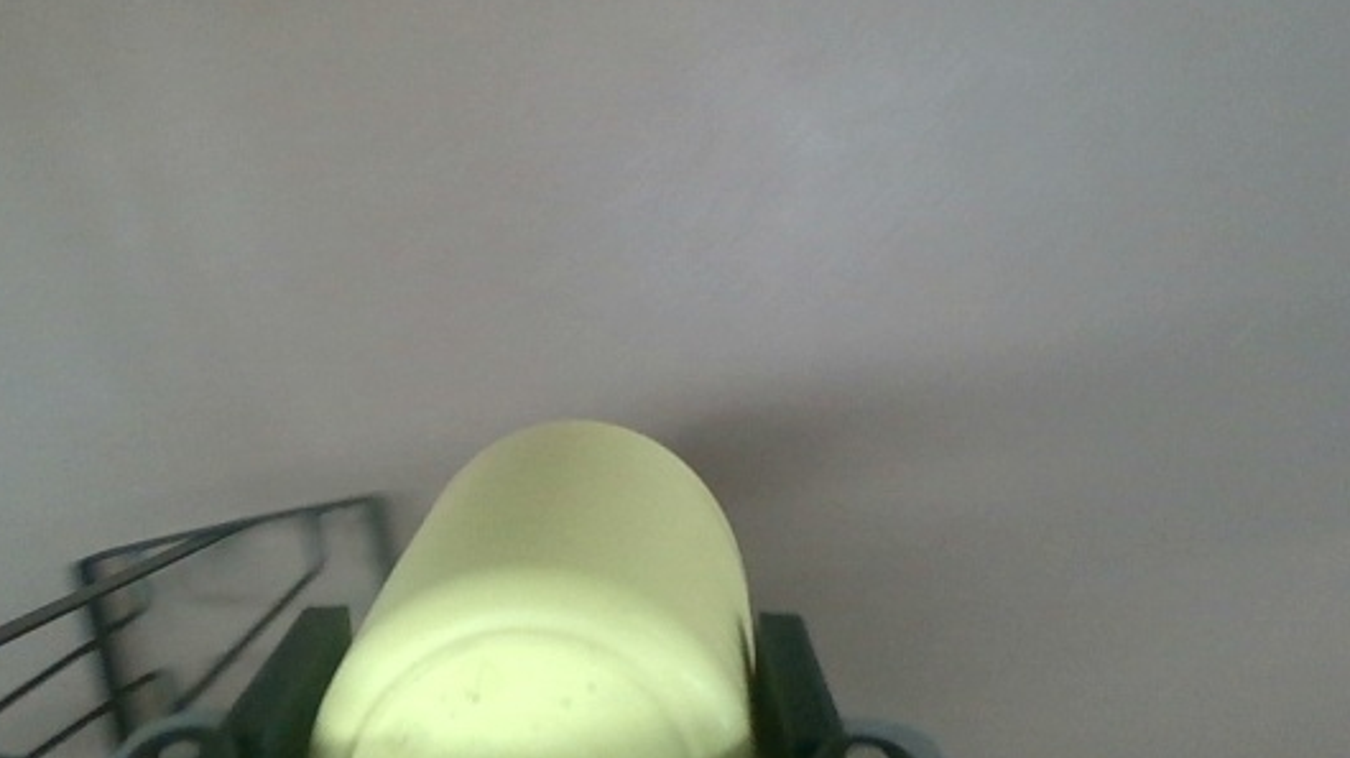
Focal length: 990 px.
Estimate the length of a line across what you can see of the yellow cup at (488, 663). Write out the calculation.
Physical size ≈ 5.3 cm
Edge pixels: (345, 663), (751, 663)
Size in the image = 751 − 345 = 406 px
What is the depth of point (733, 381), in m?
0.37
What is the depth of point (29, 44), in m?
0.41
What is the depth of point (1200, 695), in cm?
34.5
